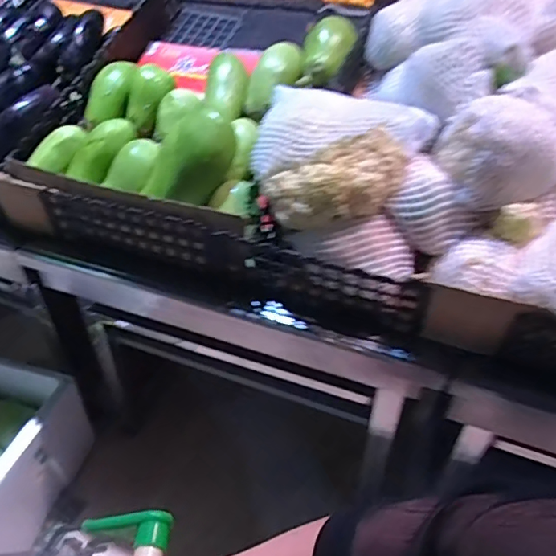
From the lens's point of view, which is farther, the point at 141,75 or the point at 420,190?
the point at 141,75

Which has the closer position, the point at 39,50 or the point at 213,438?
the point at 39,50

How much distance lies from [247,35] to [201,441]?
1181 mm

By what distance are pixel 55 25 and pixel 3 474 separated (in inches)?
42.94

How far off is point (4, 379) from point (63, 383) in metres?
0.181

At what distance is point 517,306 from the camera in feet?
2.325

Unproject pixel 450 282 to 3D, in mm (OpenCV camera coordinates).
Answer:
(273, 7, 768)

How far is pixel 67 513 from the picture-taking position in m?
1.363

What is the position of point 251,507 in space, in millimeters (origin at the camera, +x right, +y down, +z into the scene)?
(-82, 696, 1472)

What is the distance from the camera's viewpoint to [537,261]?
708 mm

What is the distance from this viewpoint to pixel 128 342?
1263 mm

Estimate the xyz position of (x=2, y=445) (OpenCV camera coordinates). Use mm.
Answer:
(-750, 457, 1323)

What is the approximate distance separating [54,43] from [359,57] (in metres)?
0.734

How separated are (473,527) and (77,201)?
86.7 centimetres

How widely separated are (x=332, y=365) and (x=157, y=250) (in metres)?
0.402

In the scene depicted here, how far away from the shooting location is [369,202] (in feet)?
2.504

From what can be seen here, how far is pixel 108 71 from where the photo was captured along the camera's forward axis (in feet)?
3.646

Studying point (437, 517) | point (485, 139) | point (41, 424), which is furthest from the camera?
point (41, 424)

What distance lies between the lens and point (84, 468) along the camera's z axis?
4.610 feet

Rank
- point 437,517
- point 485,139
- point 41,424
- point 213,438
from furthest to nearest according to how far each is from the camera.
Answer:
point 213,438 > point 41,424 > point 485,139 > point 437,517

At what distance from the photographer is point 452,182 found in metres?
0.777

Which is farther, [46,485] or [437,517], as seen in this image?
[46,485]

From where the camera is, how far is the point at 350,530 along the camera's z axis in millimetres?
1413
